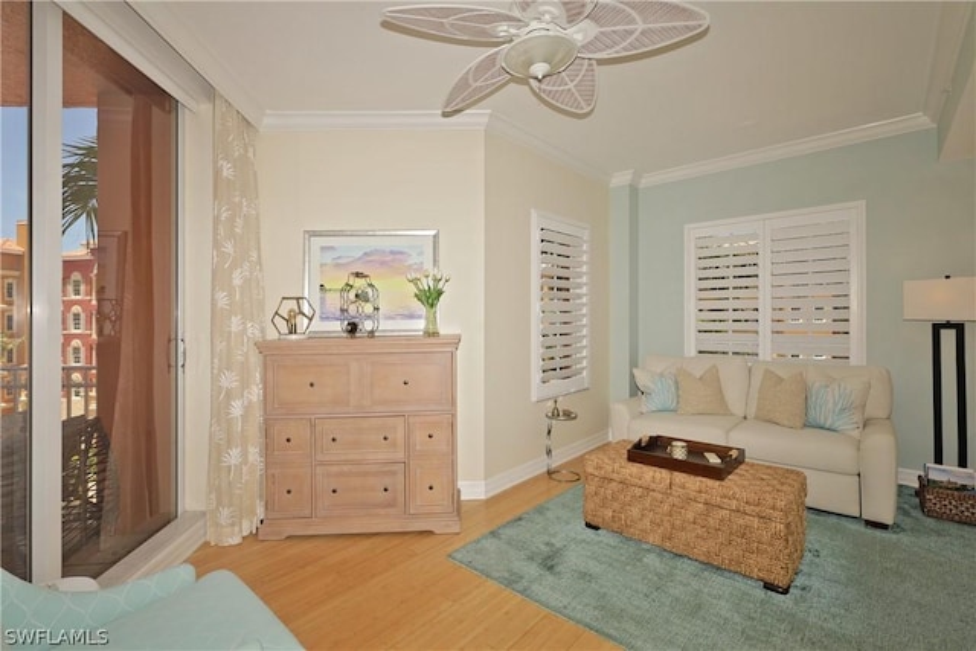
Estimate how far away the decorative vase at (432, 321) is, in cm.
320.1
